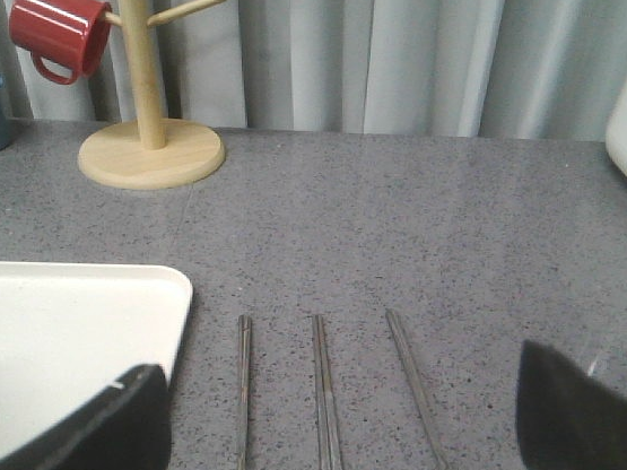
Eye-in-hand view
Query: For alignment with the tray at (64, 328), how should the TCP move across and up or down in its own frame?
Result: Aligning the claw with the tray at (64, 328) in the gripper frame takes 19.5cm to the left and 11.9cm down.
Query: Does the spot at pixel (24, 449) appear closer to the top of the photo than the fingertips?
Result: No.
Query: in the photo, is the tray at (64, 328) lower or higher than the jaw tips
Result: The tray at (64, 328) is higher in the photo.
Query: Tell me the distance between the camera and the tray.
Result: The distance from the camera to the tray is 39.2cm.
